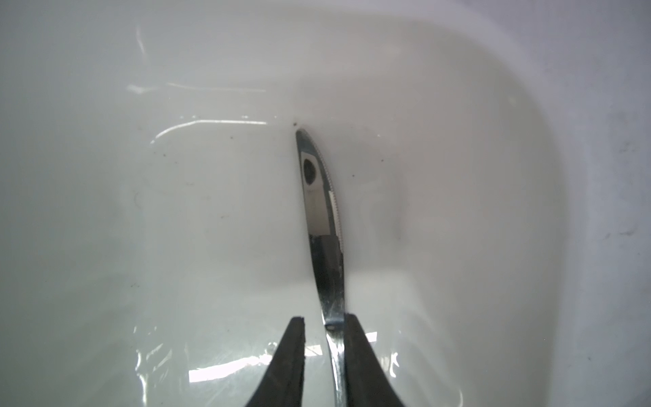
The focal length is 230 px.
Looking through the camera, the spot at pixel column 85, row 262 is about 10.4 cm away.
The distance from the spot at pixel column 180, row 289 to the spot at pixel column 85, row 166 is 6.5 cm.
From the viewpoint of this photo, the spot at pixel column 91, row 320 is 10.7 cm away.
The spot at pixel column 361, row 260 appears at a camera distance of 11.6 cm.
